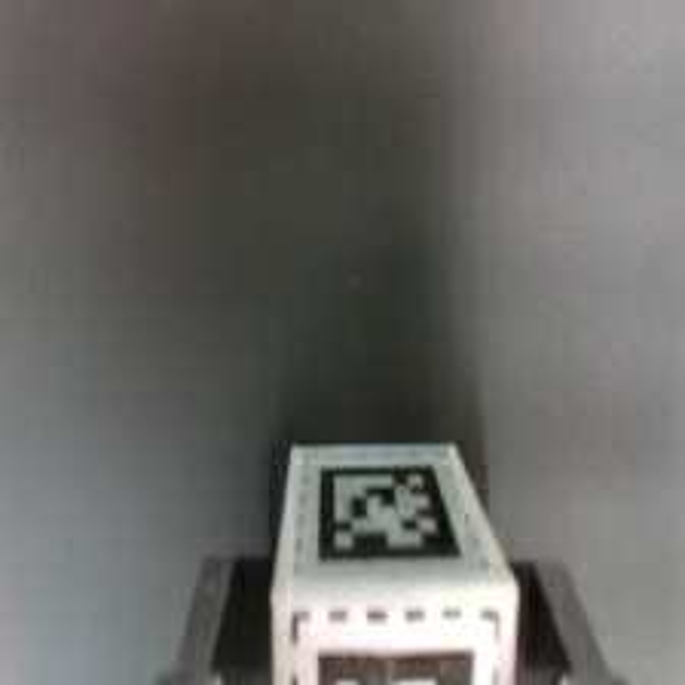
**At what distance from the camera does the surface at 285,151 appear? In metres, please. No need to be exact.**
Around 0.08 m

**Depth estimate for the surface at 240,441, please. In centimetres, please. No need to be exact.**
Around 9 cm

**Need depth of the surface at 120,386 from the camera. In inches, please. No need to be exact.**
Around 3 in

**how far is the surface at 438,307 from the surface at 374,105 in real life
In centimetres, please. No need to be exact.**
Around 2 cm

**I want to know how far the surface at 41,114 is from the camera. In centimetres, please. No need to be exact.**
Around 8 cm

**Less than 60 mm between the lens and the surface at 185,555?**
No

